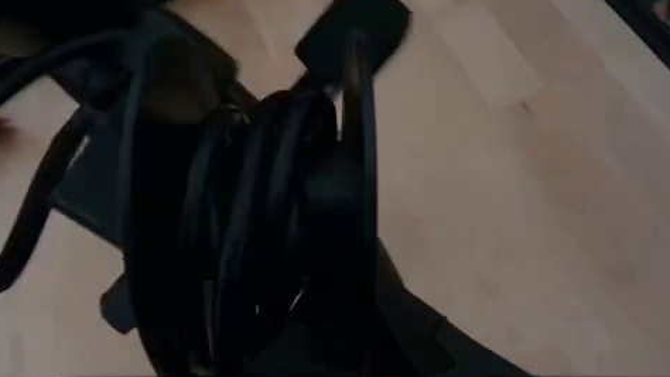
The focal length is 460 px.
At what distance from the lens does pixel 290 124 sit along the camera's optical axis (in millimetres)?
95

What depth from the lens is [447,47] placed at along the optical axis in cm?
36.6

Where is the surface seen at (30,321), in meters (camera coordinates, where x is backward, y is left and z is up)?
(-0.335, 0.234, -0.102)

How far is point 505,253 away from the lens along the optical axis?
298mm

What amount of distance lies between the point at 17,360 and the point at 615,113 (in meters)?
0.465

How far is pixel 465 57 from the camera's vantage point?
14.16 inches

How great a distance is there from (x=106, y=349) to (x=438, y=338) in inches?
12.62

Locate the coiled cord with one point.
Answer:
[284, 297]

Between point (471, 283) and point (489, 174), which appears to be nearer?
point (471, 283)

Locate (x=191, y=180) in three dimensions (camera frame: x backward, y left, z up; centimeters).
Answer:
(-9.5, 3.0, 0.2)

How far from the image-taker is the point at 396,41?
167 mm

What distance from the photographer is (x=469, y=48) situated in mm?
362

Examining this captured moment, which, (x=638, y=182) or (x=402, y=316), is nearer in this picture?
(x=402, y=316)

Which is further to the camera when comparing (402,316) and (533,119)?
(533,119)

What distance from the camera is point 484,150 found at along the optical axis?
32.8 centimetres

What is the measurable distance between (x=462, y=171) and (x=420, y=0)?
15.9cm

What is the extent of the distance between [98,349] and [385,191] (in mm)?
236

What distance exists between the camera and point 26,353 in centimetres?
32.5
